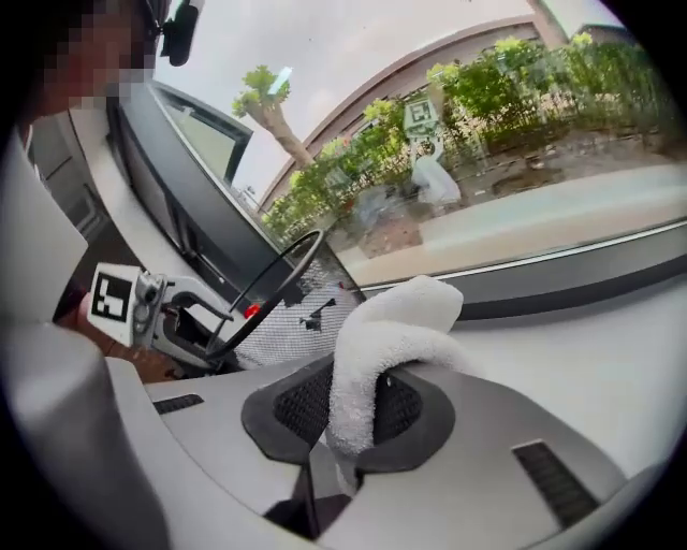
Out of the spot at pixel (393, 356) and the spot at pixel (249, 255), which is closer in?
the spot at pixel (393, 356)
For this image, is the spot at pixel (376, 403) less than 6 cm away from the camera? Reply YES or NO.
NO
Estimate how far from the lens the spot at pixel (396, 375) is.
approximately 7.4 cm
